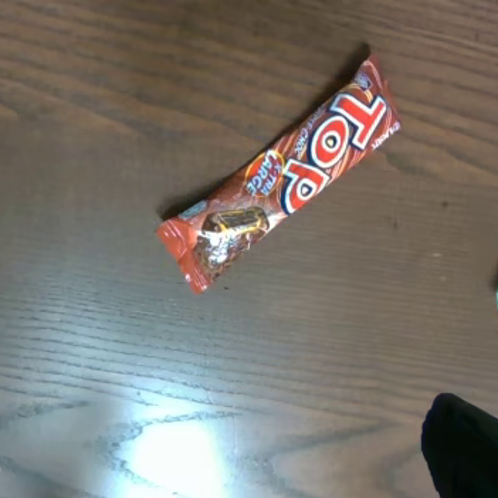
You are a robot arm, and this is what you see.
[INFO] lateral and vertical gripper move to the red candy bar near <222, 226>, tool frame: right 1.2 cm / down 3.5 cm
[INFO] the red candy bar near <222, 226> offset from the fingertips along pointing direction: 19.0 cm
